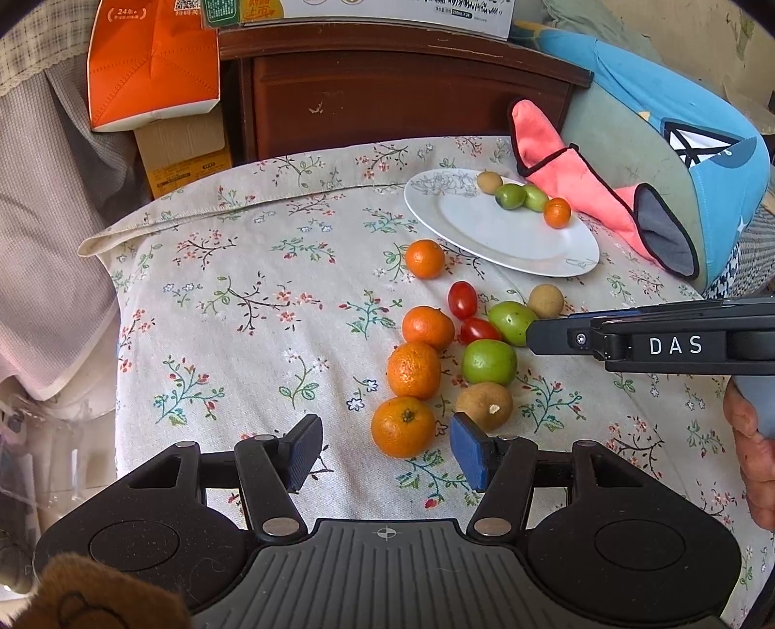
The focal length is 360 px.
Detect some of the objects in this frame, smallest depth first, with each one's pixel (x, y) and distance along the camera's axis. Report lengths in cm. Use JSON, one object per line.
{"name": "red cherry tomato", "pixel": [472, 329], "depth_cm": 22.3}
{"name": "red cherry tomato", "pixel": [462, 298], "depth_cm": 23.8}
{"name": "white plate", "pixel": [450, 202], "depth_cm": 34.6}
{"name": "brown cardboard box", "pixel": [175, 153], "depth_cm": 37.6}

